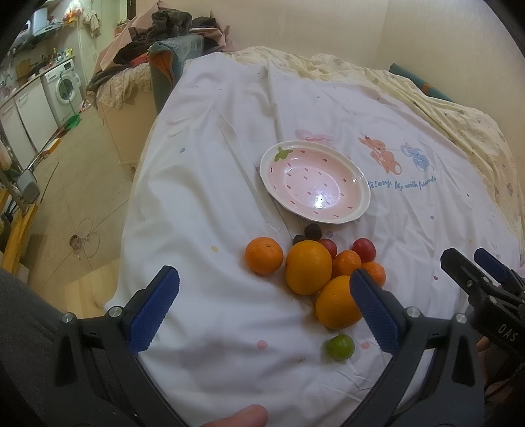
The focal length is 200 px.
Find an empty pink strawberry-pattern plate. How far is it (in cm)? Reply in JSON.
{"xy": [357, 173], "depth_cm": 35.7}
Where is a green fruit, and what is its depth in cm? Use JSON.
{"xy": [340, 347], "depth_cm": 16.6}
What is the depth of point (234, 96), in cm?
49.7
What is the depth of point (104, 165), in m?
0.99
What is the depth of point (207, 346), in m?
0.16
